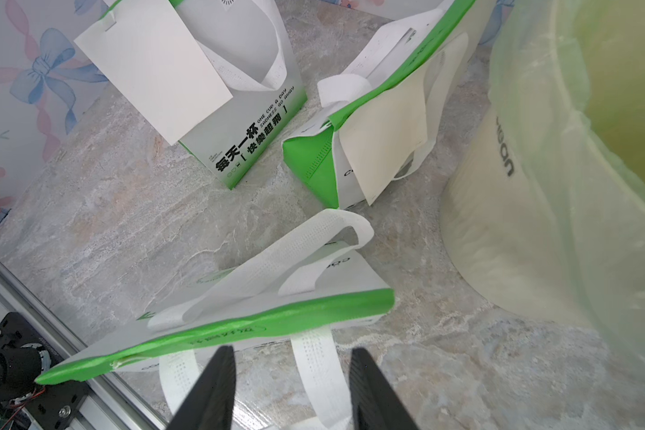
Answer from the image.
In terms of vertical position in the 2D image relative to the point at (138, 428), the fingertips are further up.
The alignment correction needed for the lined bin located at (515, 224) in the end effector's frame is 16.3 cm to the right and 3.5 cm down.
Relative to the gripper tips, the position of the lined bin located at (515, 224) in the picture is higher.
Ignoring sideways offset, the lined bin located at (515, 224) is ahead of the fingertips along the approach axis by 13.2 cm.
